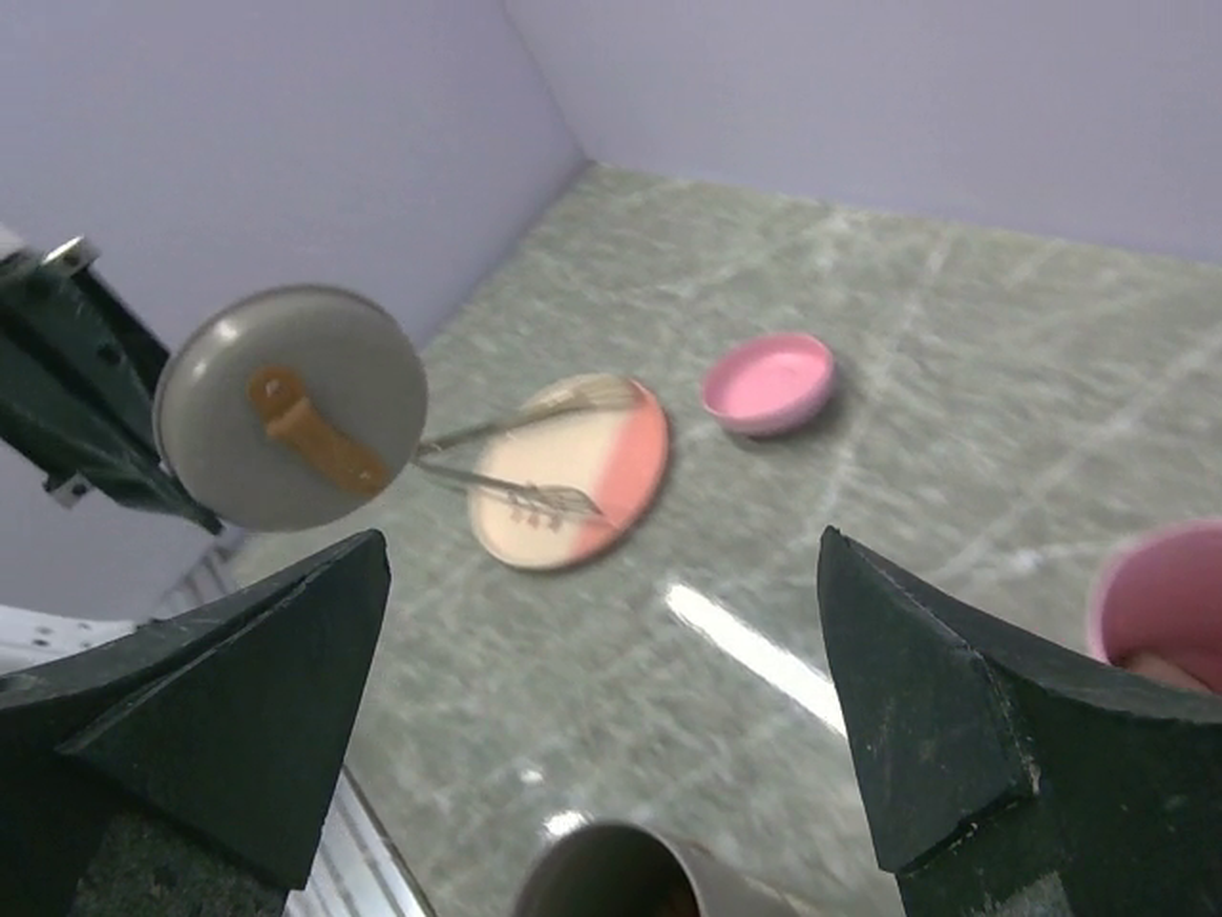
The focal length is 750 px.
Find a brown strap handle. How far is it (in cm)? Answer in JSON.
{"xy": [277, 392], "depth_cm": 28.7}
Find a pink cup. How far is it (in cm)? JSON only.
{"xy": [1156, 602], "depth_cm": 35.6}
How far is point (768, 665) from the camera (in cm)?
52.2
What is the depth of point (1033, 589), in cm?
47.0
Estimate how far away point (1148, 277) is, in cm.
55.4
